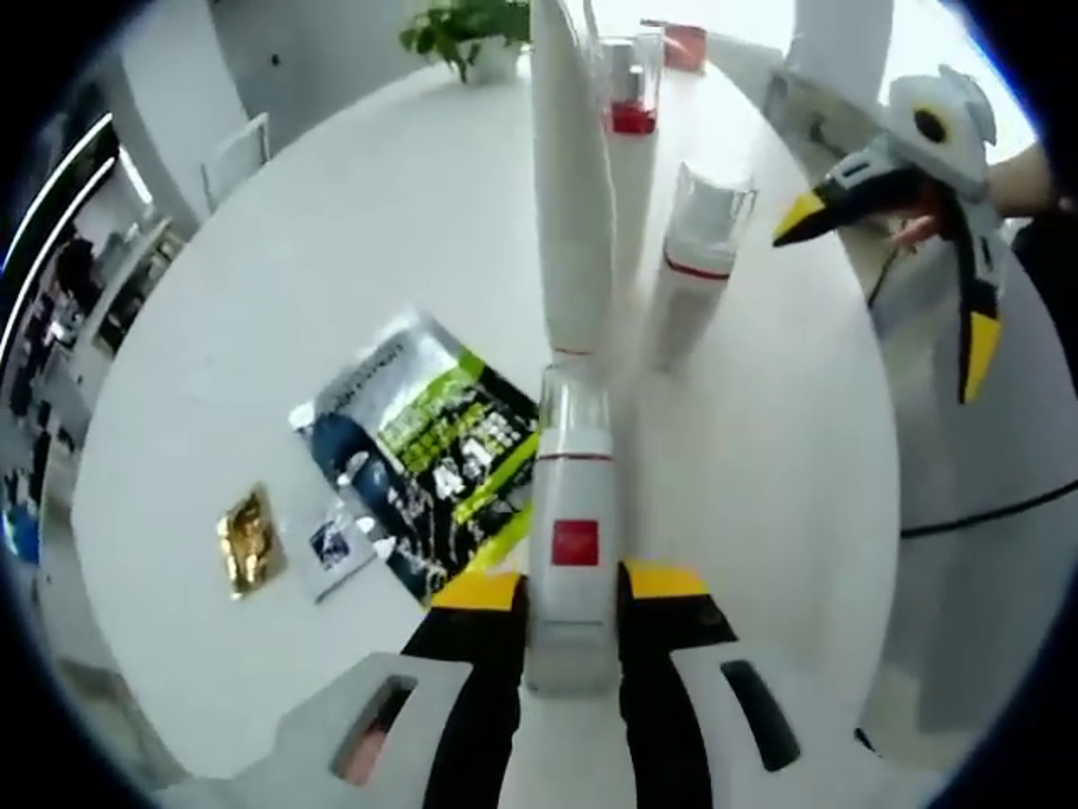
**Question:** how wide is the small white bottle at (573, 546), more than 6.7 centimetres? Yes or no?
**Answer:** No

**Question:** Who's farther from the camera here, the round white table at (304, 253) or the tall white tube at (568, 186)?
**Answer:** round white table

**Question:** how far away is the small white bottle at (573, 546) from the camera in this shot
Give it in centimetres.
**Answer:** 10.2

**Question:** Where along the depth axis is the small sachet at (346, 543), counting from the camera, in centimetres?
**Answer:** 16.4

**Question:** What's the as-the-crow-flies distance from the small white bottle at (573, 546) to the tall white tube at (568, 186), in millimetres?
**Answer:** 105

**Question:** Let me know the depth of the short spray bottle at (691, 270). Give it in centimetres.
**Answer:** 12.4

